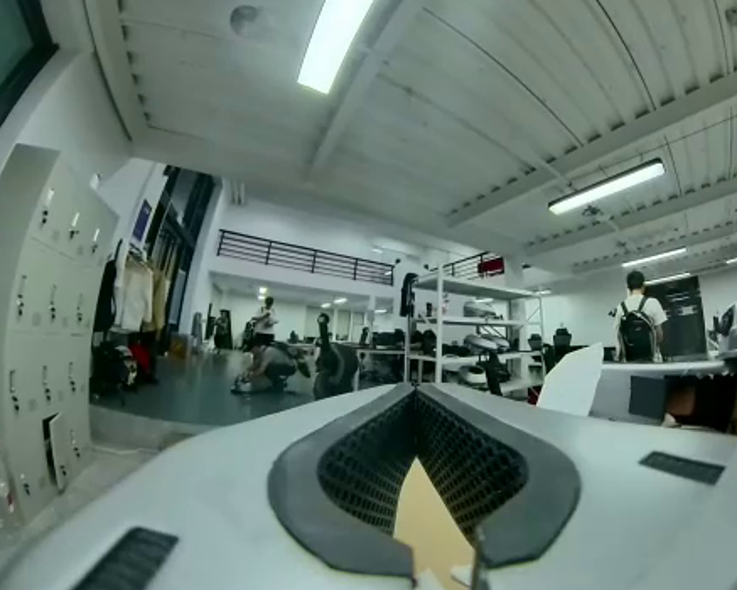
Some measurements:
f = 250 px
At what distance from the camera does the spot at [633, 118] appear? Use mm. Its depth is about 1025mm.
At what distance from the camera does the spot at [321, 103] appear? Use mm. Its depth is about 1594mm.
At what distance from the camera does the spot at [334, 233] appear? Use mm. Its depth is about 5736mm.
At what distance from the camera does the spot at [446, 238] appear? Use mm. Its depth is about 3221mm.
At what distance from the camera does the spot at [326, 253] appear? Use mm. Its depth is about 5714mm.
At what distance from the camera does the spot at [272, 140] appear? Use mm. Its depth is about 2042mm.
